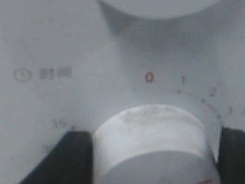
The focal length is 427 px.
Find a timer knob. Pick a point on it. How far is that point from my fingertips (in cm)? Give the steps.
Where the fingertips would meet: at (153, 161), depth: about 12.0 cm
Timer knob: at (151, 156), depth: about 10.9 cm
Forward = object depth - fingertip depth = 10.9 - 12.0 = -1.1 cm
Right of the fingertips: about -0.1 cm
Down from the fingertips: about -0.4 cm
Straight-line distance = sqrt(forward^2 + right^2 + down^2) = sqrt((-1.1)^2 + (-0.1)^2 + (-0.4)^2) = 1.2 cm
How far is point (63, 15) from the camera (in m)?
0.102
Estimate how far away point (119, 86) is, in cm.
11.6
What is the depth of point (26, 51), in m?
0.107
